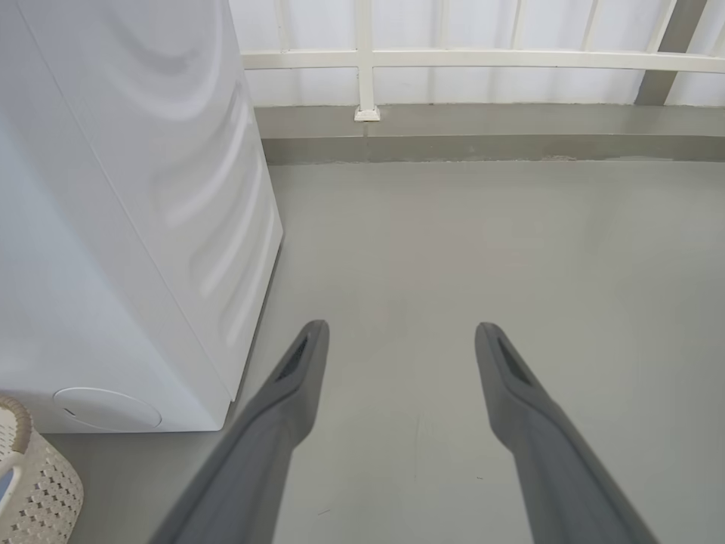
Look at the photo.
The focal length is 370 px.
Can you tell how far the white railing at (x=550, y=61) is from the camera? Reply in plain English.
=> The distance between the lens and the white railing at (x=550, y=61) is 788 mm.
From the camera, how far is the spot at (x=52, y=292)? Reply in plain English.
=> The spot at (x=52, y=292) has a depth from the camera of 269 mm.
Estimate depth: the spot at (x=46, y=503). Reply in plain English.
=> The distance from the camera to the spot at (x=46, y=503) is 342 mm.
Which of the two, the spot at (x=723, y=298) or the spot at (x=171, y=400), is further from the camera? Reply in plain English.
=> Between the spot at (x=723, y=298) and the spot at (x=171, y=400), the one lying at greater depth is the spot at (x=723, y=298).
